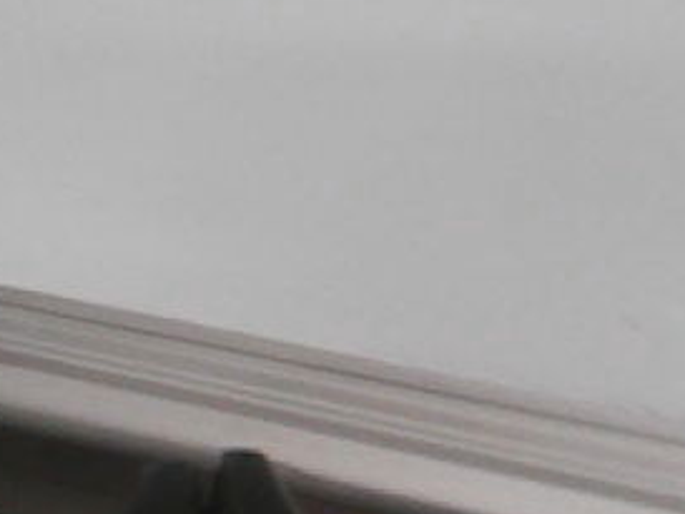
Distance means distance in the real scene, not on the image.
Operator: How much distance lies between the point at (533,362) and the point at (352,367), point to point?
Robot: ~2.6 centimetres
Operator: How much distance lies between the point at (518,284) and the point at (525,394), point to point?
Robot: ~1.6 centimetres
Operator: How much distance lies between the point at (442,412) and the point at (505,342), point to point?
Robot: ~1.4 centimetres
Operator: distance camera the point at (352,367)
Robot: ~18.6 centimetres
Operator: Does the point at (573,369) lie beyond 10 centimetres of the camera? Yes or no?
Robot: yes
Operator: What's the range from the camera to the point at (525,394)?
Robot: ~18.1 centimetres
